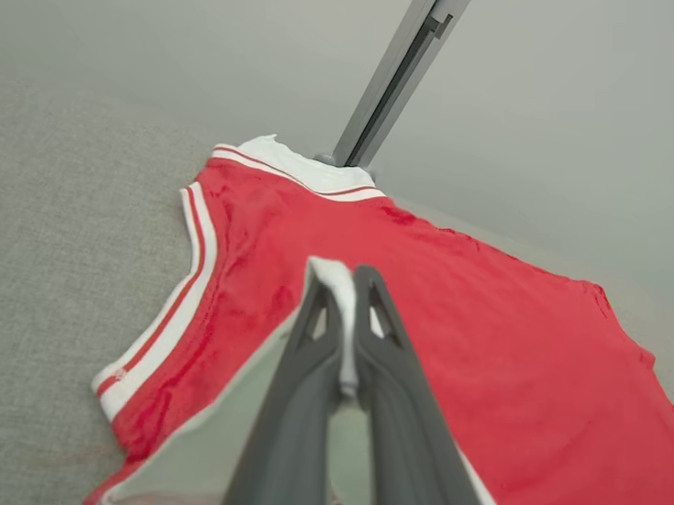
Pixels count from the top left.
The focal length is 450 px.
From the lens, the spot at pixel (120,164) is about 12.1 in away.
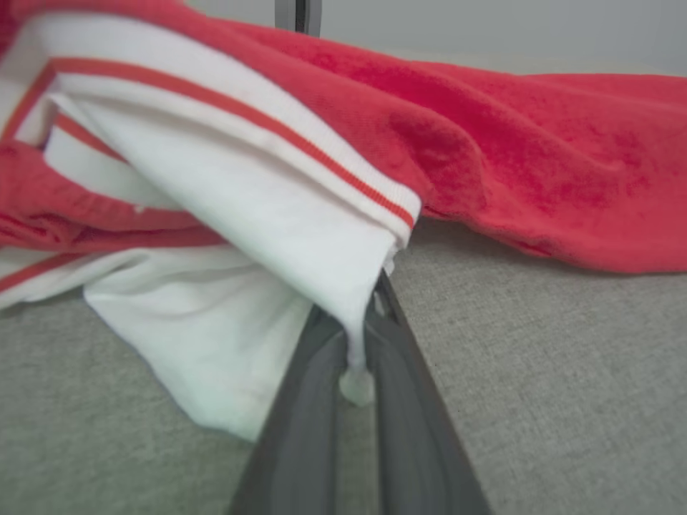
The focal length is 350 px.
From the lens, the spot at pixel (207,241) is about 4.4 in away.
